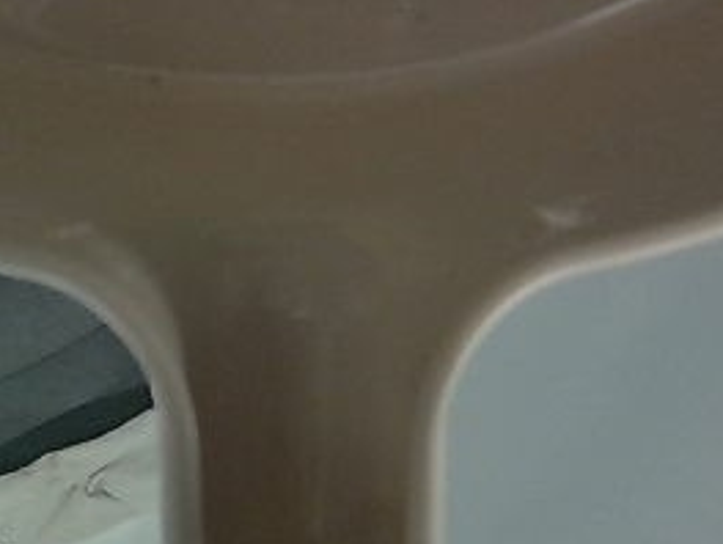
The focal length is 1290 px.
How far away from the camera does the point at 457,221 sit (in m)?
0.15

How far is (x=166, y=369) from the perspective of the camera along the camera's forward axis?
0.14 metres

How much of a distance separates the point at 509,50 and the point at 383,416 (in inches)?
2.71

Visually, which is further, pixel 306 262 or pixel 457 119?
pixel 457 119

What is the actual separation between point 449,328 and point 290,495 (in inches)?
1.00

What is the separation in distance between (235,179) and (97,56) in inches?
1.43

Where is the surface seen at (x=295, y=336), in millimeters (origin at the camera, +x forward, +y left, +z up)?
(141, 7, -7)

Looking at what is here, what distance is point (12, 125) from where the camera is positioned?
0.540ft

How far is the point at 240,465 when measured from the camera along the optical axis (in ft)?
0.45

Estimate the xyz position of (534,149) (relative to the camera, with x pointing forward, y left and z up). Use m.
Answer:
(0.166, -0.021, 0.015)

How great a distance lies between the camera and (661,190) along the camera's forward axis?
152mm

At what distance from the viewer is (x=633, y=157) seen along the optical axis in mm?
160

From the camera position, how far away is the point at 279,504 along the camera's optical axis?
0.448 feet

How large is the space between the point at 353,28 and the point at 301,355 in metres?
0.06

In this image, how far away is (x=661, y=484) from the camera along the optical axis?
1.62 meters

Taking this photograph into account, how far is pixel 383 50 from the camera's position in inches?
7.33

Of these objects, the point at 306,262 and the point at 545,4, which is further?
the point at 545,4

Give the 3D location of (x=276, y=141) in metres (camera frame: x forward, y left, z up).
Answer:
(0.169, 0.011, 0.017)

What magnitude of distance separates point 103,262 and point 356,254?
0.03 m

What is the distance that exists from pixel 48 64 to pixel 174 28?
0.061 feet
